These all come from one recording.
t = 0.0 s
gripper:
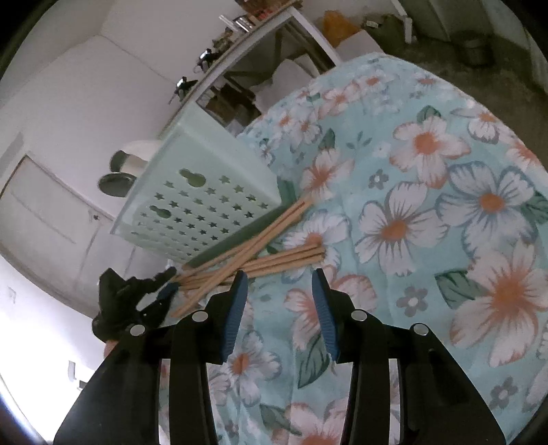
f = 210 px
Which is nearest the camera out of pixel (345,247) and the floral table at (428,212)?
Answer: floral table at (428,212)
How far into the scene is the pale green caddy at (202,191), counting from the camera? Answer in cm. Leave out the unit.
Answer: 17
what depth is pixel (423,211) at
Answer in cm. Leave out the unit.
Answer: 11
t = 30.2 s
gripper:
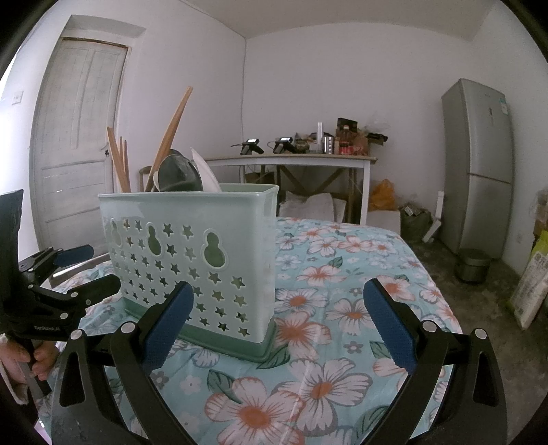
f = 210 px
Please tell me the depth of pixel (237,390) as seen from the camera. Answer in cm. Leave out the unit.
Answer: 12
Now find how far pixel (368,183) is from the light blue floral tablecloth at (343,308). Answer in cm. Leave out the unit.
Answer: 92
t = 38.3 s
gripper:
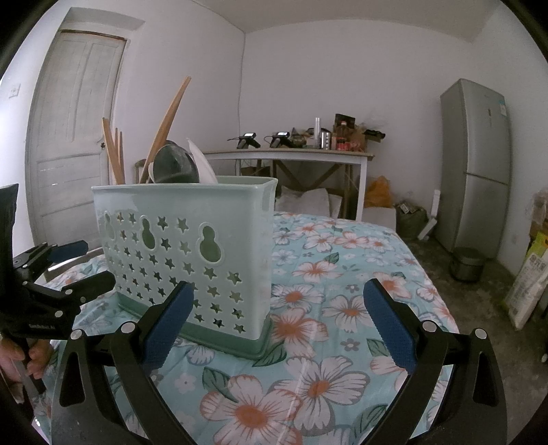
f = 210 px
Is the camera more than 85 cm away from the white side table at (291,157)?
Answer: yes
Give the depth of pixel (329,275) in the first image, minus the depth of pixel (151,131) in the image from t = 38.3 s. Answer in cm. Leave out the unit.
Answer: -138
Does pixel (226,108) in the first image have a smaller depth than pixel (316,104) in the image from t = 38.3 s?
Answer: yes
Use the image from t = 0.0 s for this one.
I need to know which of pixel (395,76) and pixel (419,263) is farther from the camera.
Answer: pixel (395,76)
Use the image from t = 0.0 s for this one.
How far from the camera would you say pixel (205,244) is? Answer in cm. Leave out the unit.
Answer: 23
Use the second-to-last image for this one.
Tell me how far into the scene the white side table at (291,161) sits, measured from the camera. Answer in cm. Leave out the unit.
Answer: 119
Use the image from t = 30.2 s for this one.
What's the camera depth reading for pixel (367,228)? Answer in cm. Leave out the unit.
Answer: 49
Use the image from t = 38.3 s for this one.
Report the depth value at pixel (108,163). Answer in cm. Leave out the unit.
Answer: 139
